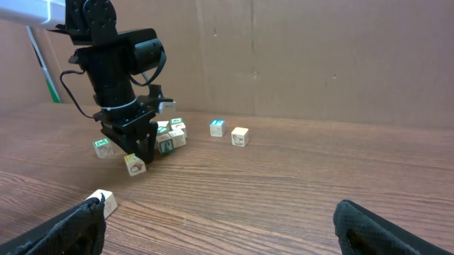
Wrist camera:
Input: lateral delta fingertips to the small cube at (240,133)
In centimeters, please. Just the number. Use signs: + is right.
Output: 3.0
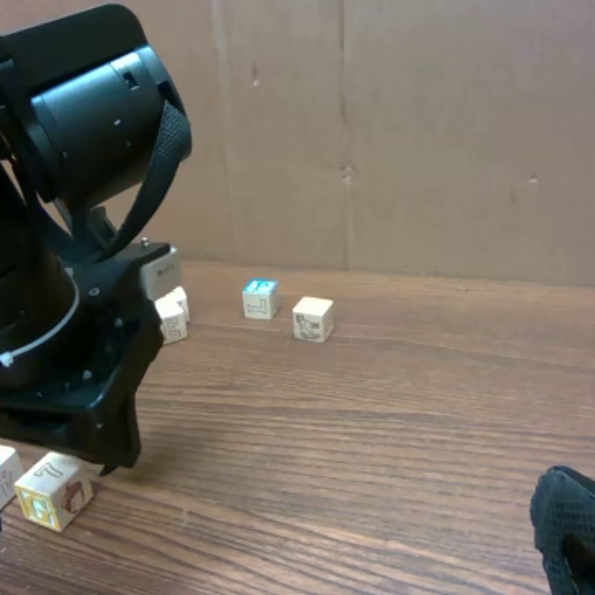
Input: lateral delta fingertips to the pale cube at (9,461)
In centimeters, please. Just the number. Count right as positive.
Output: -17.5
